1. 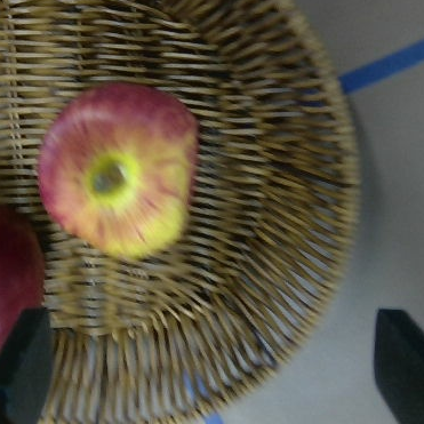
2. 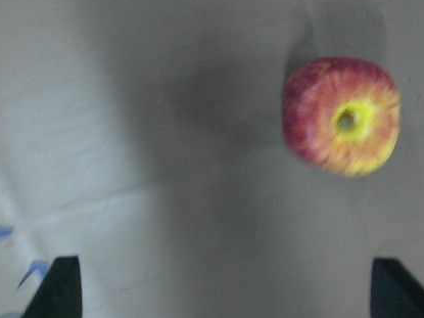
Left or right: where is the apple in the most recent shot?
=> Right
